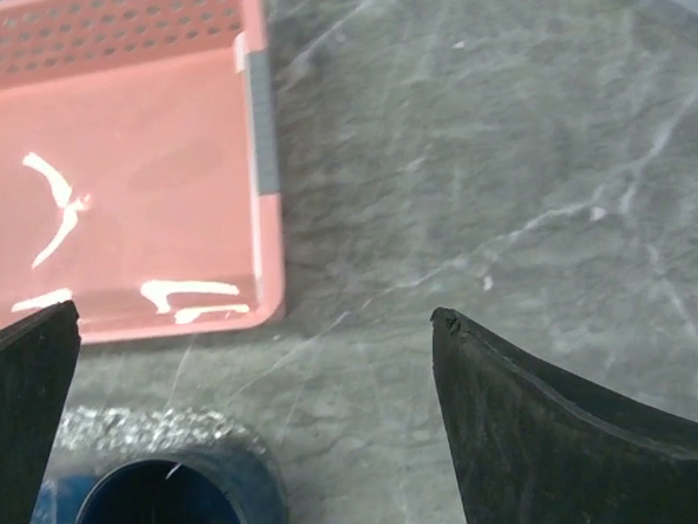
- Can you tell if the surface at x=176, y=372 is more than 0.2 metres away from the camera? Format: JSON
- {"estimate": true}
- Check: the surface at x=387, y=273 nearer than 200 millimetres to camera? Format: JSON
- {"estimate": false}
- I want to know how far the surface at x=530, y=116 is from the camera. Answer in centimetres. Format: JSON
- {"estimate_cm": 37.9}
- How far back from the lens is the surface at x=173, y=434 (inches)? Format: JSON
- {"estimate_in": 14.3}
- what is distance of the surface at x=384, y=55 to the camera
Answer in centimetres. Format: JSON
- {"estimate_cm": 39.4}
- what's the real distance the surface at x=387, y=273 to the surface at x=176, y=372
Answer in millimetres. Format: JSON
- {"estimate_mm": 146}
